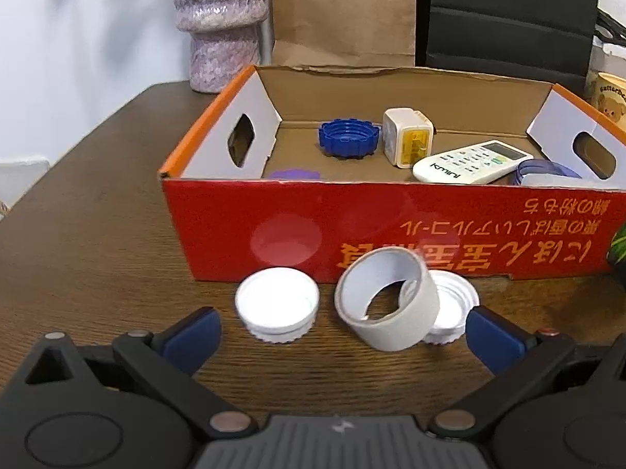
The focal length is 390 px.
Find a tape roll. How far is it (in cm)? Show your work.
Location: (382, 267)
Opposite edges: (355, 261), (426, 334)
Apparent span = √((426 − 355)² + (334 − 261)²) = 102 px
Actual span ≈ 4.9 cm
Distance from the camera = focal length × actual span / apparent span = 390 × 4.9 / 102 = 18.7 cm
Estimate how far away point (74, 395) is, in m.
0.055
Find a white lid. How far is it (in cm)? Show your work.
Location: (276, 302)
Opposite edges: (235, 305), (317, 305)
Apparent span = 317 − 235 = 82 px
Actual span ≈ 4.0 cm
Distance from the camera = focal length × actual span / apparent span = 390 × 4.0 / 82 = 19.0 cm
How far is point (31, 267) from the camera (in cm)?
20.8
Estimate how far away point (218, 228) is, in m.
0.185
